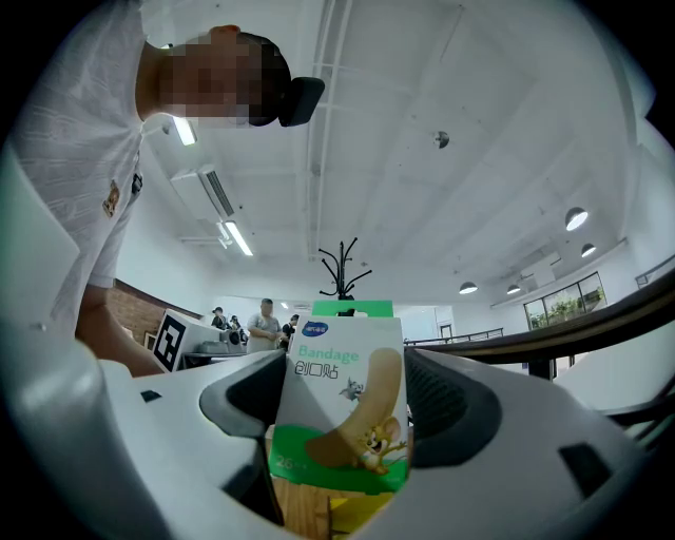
<question>Which of these two is further from the camera: the coat stand, the spot at <402, 225>? If it isn't there, say not visible.</question>
<answer>The spot at <402, 225> is the farther one.</answer>
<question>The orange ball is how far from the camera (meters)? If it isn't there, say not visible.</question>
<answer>not visible</answer>
